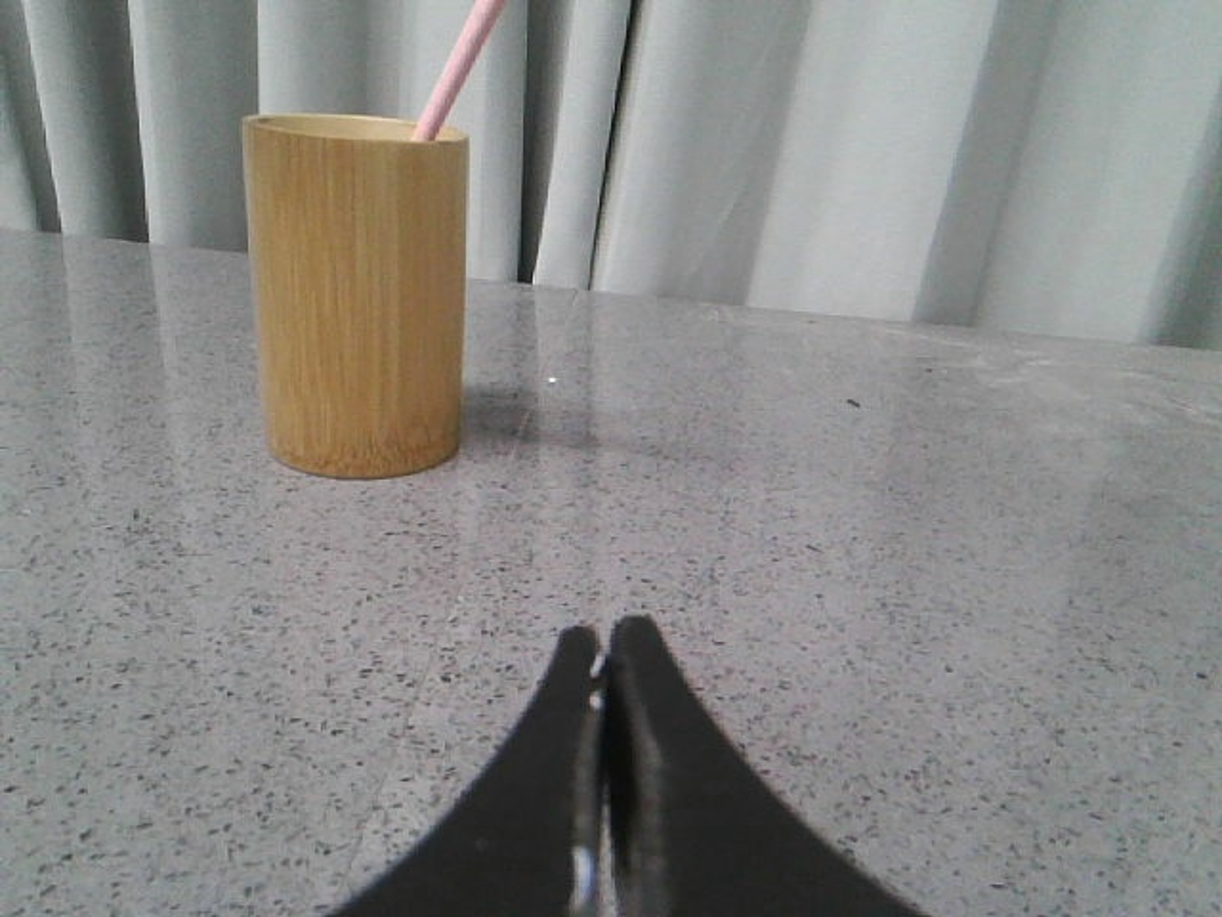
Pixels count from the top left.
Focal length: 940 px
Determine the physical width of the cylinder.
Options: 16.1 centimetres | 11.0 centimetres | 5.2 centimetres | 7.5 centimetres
7.5 centimetres
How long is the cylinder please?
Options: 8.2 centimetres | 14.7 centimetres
14.7 centimetres
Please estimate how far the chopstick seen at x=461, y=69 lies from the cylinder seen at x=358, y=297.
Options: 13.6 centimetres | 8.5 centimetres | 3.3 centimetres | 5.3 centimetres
8.5 centimetres
